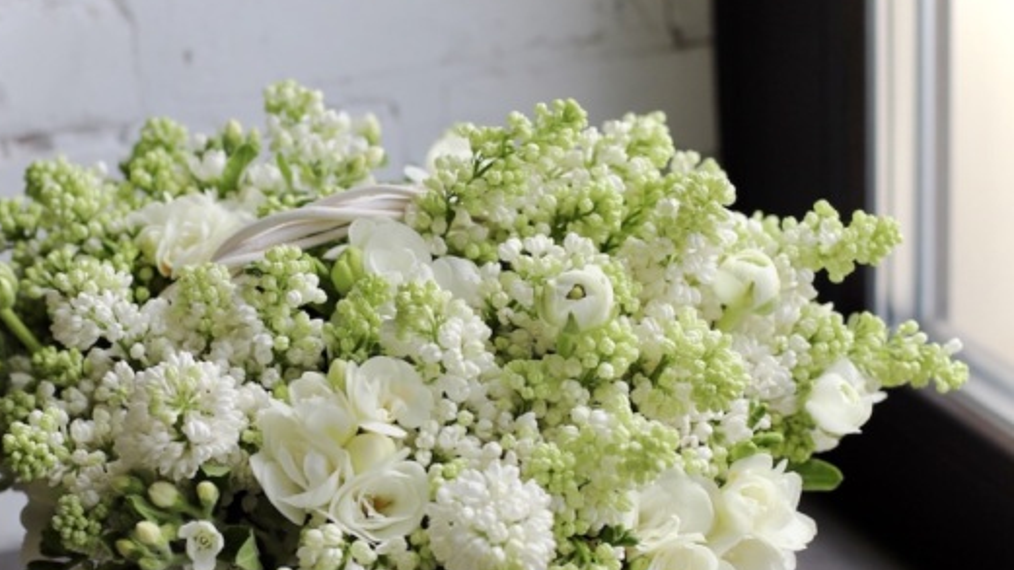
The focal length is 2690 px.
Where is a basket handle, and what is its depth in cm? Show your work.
Location: (316, 220)
Opposite edges: (215, 255), (419, 189)
Size in pixels = √((419 - 215)² + (255 - 189)²) = 214 px
Physical size ≈ 8.9 cm
Distance from the camera = focal length × physical size / size in pixels = 2690 × 8.9 / 214 = 111.9 cm
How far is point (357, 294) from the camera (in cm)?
106.0
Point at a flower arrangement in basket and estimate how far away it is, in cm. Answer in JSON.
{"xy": [411, 471], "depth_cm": 103.0}
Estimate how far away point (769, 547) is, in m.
1.057
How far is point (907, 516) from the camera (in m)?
1.441
